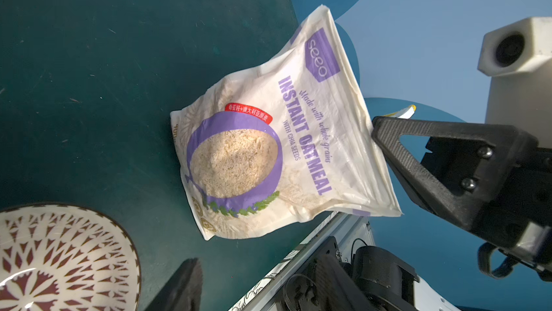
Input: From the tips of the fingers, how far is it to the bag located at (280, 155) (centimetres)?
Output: 9.6cm.
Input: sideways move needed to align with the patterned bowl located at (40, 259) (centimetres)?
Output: 14.9cm to the left.
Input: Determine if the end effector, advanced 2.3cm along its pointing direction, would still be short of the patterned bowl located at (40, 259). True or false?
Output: True.
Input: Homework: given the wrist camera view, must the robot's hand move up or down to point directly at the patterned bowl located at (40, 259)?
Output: Down.
